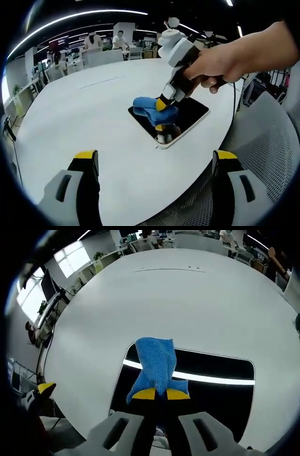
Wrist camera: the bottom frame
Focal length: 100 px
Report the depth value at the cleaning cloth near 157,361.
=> The cleaning cloth near 157,361 sits about 11 centimeters away.
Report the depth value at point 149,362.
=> Point 149,362 sits about 11 centimeters away.
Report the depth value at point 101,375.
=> Point 101,375 sits about 16 centimeters away.
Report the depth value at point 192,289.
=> Point 192,289 sits about 22 centimeters away.
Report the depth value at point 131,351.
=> Point 131,351 sits about 17 centimeters away.
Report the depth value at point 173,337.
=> Point 173,337 sits about 17 centimeters away.
